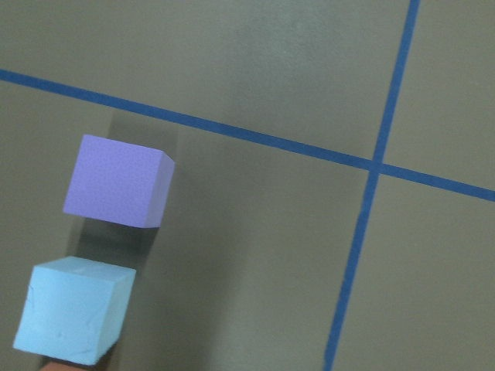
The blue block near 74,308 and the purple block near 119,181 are 9.9 centimetres apart.
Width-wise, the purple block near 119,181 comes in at 7.6 centimetres.
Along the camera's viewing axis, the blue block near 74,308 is 26.0 centimetres out.
